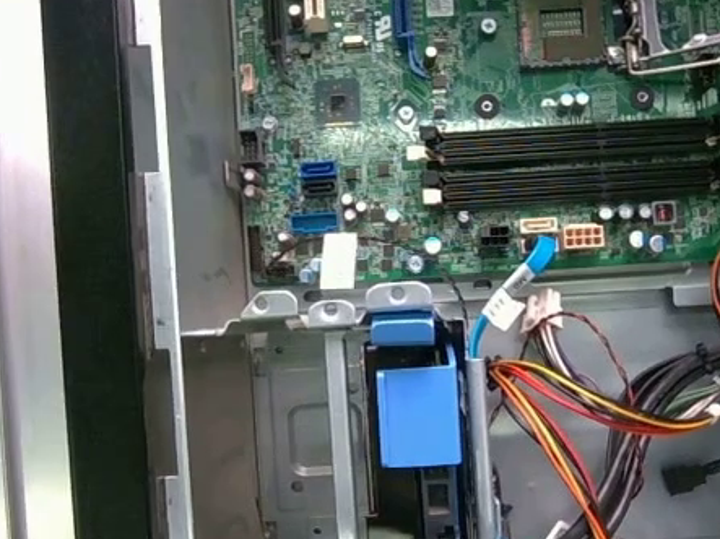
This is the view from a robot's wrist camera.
(1) Please report the distance between the lens and the spot at x=418, y=405.
Solution: Approx. 16.6 centimetres.
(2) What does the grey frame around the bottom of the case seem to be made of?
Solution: It seems to be made of sheet metal.
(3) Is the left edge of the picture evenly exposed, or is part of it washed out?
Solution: Part of the left edge is very bright and washed out.
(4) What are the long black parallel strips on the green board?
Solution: Memory module slots
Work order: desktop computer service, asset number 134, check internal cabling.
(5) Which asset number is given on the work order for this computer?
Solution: Asset number 134
